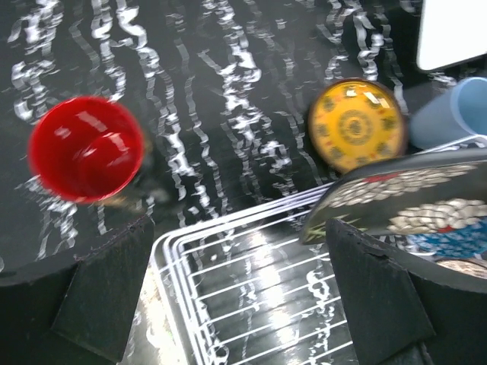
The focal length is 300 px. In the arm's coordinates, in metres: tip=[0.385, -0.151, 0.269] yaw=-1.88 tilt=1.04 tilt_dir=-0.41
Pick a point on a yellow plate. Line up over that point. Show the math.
Yellow plate: pixel (358, 125)
Going straight down, the gripper lands at: (212, 230)
Error right in the image ≈ 0.214 m
Error up in the image ≈ 0.156 m
Image right, in the arm's axes = (cos(yaw), sin(yaw)) = (cos(-1.88), sin(-1.88)) = (-0.304, -0.953)
Image up, in the arm's axes = (-sin(yaw), cos(yaw)) = (0.953, -0.304)
Move = error right * image right + error up * image up = 0.214 * (-0.304, -0.953) + 0.156 * (0.953, -0.304) = (0.084, -0.251) m
Goal = tip + move = (0.385, -0.151) + (0.084, -0.251) = (0.469, -0.402) m
Length of the move = sqrt(0.084^2 + (-0.251)^2) = 0.265 m
Lined up already (within 0.02 m)? 0.265 >= 0.02, so no
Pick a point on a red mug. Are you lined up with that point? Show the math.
Red mug: pixel (85, 153)
Going straight down, the gripper lands at: (212, 230)
Error right in the image ≈ -0.163 m
Error up in the image ≈ 0.093 m
Image right, in the arm's axes = (cos(yaw), sin(yaw)) = (cos(-1.88), sin(-1.88)) = (-0.304, -0.953)
Image up, in the arm's axes = (-sin(yaw), cos(yaw)) = (0.953, -0.304)
Move = error right * image right + error up * image up = -0.163 * (-0.304, -0.953) + 0.093 * (0.953, -0.304) = (0.138, 0.127) m
Goal = tip + move = (0.385, -0.151) + (0.138, 0.127) = (0.523, -0.024) m
Length of the move = sqrt(0.138^2 + 0.127^2) = 0.188 m
Lined up (within 0.02 m)? 0.188 >= 0.02, so no
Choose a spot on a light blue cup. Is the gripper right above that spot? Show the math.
Light blue cup: pixel (455, 115)
Going straight down, the gripper lands at: (212, 230)
Error right in the image ≈ 0.284 m
Error up in the image ≈ 0.138 m
Image right, in the arm's axes = (cos(yaw), sin(yaw)) = (cos(-1.88), sin(-1.88)) = (-0.304, -0.953)
Image up, in the arm's axes = (-sin(yaw), cos(yaw)) = (0.953, -0.304)
Move = error right * image right + error up * image up = 0.284 * (-0.304, -0.953) + 0.138 * (0.953, -0.304) = (0.045, -0.313) m
Goal = tip + move = (0.385, -0.151) + (0.045, -0.313) = (0.430, -0.464) m
Length of the move = sqrt(0.045^2 + (-0.313)^2) = 0.316 m
Lined up (within 0.02 m)? 0.316 >= 0.02, so no
